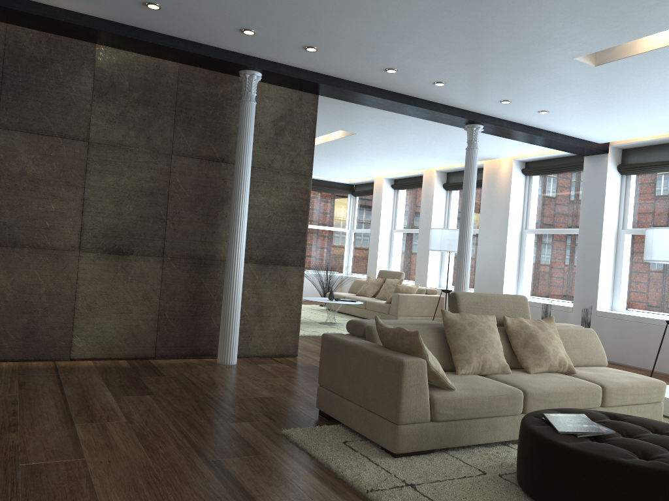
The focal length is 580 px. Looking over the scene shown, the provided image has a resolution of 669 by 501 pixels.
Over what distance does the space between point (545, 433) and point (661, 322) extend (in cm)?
541

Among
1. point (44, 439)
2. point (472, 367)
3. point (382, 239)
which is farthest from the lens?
point (382, 239)

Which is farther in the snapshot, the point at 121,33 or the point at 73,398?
the point at 121,33

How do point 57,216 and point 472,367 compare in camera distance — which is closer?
point 472,367

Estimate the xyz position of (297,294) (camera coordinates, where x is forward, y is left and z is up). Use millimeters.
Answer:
(6348, 404, -483)

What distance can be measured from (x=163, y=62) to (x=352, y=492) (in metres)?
4.42

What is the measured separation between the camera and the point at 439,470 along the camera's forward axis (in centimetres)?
317

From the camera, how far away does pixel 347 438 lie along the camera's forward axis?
11.9 feet

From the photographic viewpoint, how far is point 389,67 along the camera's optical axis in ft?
18.3

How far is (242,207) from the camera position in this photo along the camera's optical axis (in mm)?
5690

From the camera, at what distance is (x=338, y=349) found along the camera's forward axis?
3.93 metres

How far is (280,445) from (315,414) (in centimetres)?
75

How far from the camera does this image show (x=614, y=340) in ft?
25.8

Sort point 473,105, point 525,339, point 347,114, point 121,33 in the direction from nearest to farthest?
point 525,339, point 121,33, point 473,105, point 347,114

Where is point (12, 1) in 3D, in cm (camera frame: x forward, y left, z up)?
(458, 255, 197)

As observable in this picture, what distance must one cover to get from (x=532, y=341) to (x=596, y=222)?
179 inches

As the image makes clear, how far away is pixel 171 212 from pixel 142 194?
0.32 metres

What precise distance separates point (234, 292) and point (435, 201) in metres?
6.71

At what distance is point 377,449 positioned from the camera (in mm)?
3448

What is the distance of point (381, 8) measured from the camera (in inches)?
169

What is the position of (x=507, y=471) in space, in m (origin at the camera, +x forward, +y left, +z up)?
(3.23, -0.96, -1.24)

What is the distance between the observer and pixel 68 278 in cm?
524
